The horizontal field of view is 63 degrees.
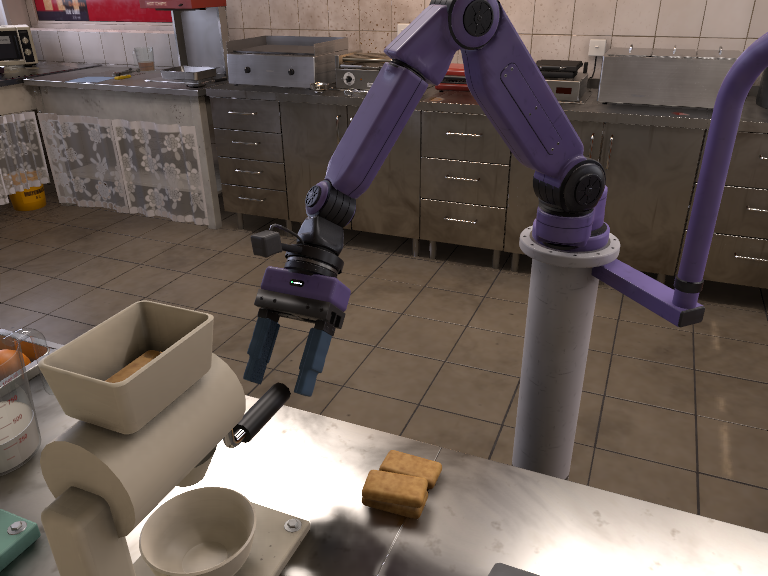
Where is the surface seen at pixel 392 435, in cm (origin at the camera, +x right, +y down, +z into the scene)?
(1.1, 19.3, 82.3)

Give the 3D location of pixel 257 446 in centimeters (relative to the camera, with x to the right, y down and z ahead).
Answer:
(-16.2, 20.4, 80.7)

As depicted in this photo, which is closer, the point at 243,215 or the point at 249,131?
the point at 249,131

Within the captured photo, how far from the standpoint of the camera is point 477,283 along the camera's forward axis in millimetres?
3159

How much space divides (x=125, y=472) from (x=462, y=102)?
9.095 ft

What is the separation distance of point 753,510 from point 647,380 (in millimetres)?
652

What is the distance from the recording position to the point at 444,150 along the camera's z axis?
308.1cm

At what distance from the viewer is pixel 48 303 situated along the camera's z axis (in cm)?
302.3

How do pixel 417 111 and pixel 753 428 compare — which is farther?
pixel 417 111

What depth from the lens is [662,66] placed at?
2.705 metres

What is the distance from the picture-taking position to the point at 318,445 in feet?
2.649

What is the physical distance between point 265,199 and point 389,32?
1.188 m

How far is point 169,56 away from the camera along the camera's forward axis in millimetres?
4239

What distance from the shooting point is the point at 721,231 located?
273.9 cm

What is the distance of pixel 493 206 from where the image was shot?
3.115m

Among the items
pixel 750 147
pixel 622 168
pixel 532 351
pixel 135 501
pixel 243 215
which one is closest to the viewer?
pixel 135 501

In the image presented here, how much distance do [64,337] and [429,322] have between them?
1595mm

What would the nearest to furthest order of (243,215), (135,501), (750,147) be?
1. (135,501)
2. (750,147)
3. (243,215)

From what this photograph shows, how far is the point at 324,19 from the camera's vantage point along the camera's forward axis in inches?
146.01

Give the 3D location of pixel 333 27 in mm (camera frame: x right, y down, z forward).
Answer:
(-298, -1536, 3707)

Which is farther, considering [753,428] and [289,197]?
[289,197]

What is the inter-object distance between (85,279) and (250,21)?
1.875 meters

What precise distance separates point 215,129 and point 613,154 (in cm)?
214.1
